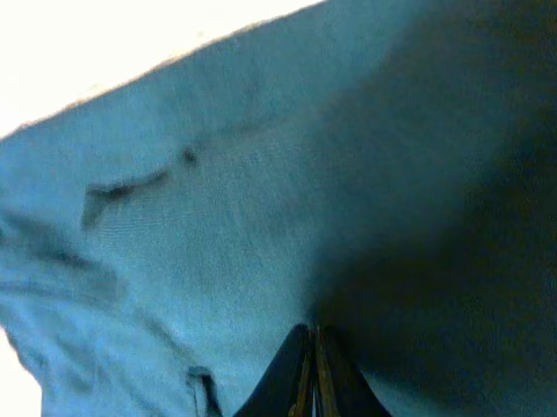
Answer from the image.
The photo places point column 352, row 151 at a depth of 10.8 centimetres.
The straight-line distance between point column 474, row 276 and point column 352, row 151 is 5.0 centimetres.
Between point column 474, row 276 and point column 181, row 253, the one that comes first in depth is point column 474, row 276.
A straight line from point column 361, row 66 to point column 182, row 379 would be 15.6 centimetres long.
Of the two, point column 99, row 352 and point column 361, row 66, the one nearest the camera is point column 361, row 66.
